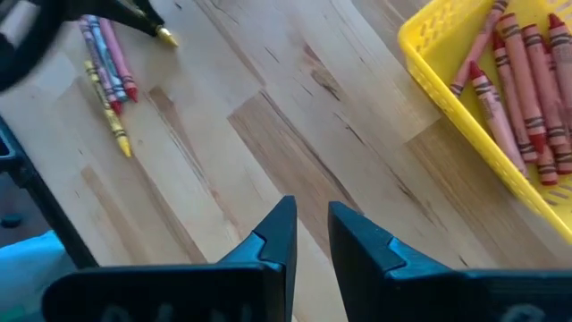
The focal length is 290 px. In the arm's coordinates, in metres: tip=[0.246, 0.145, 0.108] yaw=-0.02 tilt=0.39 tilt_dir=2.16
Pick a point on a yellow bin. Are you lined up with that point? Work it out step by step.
Yellow bin: at (438, 32)
Going straight down, the gripper lands at: (340, 179)
Offset right in the image: about 0.064 m
Offset up in the image: about 0.101 m
Image right, in the arm's axes = (cos(yaw), sin(yaw)) = (cos(-0.02), sin(-0.02)) = (1.000, -0.020)
Image up, in the arm's axes = (-sin(yaw), cos(yaw)) = (0.020, 1.000)
Move = offset right * image right + offset up * image up = 0.064 * (1.000, -0.020) + 0.101 * (0.020, 1.000) = (0.066, 0.100) m
Target = tip + move = (0.246, 0.145) + (0.066, 0.100) = (0.312, 0.245) m
Distance to move = sqrt(0.066^2 + 0.100^2) = 0.120 m
Lined up (within 0.02 m)? 0.120 >= 0.02, so no
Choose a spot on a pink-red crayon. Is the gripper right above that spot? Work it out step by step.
Pink-red crayon: at (475, 53)
Going straight down, the gripper lands at: (340, 179)
Offset right in the image: about 0.090 m
Offset up in the image: about 0.089 m
Image right, in the arm's axes = (cos(yaw), sin(yaw)) = (cos(-0.02), sin(-0.02)) = (1.000, -0.020)
Image up, in the arm's axes = (-sin(yaw), cos(yaw)) = (0.020, 1.000)
Move = offset right * image right + offset up * image up = 0.090 * (1.000, -0.020) + 0.089 * (0.020, 1.000) = (0.092, 0.087) m
Target = tip + move = (0.246, 0.145) + (0.092, 0.087) = (0.338, 0.232) m
Distance to move = sqrt(0.092^2 + 0.087^2) = 0.127 m
Lined up (within 0.02 m)? 0.127 >= 0.02, so no
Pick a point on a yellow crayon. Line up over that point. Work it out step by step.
Yellow crayon: at (120, 134)
Going straight down, the gripper lands at: (340, 179)
Offset right in the image: about -0.191 m
Offset up in the image: about 0.036 m
Image right, in the arm's axes = (cos(yaw), sin(yaw)) = (cos(-0.02), sin(-0.02)) = (1.000, -0.020)
Image up, in the arm's axes = (-sin(yaw), cos(yaw)) = (0.020, 1.000)
Move = offset right * image right + offset up * image up = -0.191 * (1.000, -0.020) + 0.036 * (0.020, 1.000) = (-0.190, 0.040) m
Target = tip + move = (0.246, 0.145) + (-0.190, 0.040) = (0.056, 0.185) m
Distance to move = sqrt((-0.190)^2 + 0.040^2) = 0.194 m
Lined up before the move (within 0.02 m)? 0.194 >= 0.02, so no
